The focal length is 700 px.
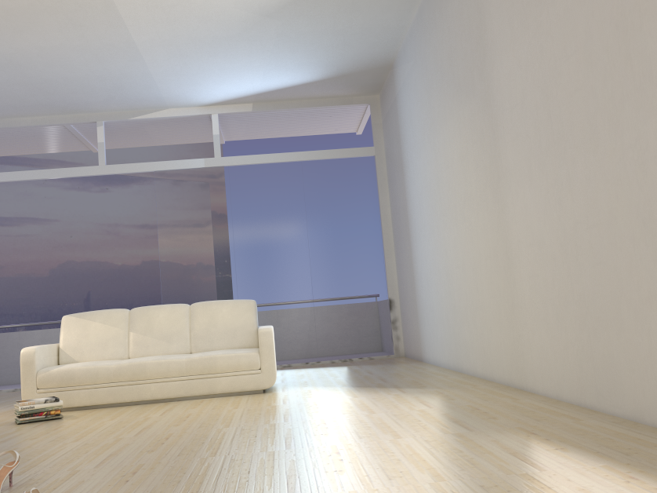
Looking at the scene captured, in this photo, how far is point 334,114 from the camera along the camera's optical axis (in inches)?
396

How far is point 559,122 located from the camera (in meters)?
3.84

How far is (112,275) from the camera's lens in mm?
14443

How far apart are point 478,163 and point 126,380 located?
135 inches

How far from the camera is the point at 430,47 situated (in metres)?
6.53

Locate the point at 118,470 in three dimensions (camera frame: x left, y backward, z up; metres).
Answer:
(0.95, -3.13, -1.01)

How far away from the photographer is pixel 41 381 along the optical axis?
5.87 meters

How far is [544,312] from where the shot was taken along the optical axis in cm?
428

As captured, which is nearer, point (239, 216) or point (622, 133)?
point (622, 133)

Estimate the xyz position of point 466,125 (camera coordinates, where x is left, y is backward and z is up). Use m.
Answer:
(-1.11, -5.58, 0.97)

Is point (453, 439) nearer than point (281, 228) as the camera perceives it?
Yes

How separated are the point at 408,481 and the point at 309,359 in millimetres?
6746

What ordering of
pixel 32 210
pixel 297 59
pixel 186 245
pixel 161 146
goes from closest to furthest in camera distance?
pixel 297 59 → pixel 186 245 → pixel 32 210 → pixel 161 146

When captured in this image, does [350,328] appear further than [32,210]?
No

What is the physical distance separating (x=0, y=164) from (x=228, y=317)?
912 cm

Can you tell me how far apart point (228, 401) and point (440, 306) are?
246 cm

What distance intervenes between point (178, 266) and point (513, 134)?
18.8 feet

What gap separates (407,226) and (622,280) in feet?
16.7

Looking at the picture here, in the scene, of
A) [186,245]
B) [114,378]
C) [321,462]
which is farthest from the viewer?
[186,245]

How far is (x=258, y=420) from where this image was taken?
4375 mm

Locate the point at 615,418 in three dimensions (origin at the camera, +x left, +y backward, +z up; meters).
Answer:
(-1.39, -3.40, -0.83)

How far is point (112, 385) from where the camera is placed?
5912 millimetres

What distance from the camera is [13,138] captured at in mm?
9815
